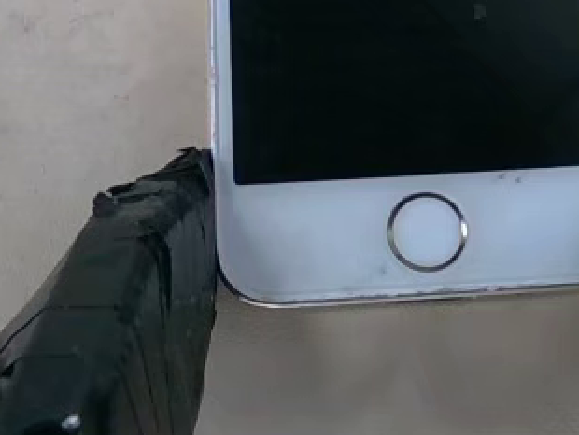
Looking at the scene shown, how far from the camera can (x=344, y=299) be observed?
9.3cm

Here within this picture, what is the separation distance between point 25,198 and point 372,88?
0.169 feet

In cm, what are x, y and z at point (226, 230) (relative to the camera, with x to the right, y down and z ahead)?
(-0.8, 0.1, 9.6)

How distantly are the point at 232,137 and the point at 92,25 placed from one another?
3.0 centimetres

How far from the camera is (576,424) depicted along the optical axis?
0.094 metres

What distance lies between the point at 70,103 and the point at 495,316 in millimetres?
66

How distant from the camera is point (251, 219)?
0.312 feet

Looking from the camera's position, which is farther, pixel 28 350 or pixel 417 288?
pixel 417 288

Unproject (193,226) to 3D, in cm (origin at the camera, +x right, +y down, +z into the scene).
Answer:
(-1.1, 0.1, 8.7)

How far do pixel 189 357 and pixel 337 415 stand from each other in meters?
0.023

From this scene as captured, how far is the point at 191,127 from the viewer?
0.104 meters

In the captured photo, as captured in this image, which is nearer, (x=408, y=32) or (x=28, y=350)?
(x=28, y=350)

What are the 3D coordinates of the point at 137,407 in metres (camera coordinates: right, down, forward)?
(-0.013, 0.016, 0.067)

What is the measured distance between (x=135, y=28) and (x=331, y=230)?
43 millimetres

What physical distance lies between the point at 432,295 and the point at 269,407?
2.5 cm

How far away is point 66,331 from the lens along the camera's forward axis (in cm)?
6.5

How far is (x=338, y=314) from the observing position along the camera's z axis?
0.097 meters

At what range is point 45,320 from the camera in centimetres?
6.6

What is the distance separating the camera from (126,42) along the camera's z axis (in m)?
0.107

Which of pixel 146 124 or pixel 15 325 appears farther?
pixel 146 124

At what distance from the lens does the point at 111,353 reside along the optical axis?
0.207ft
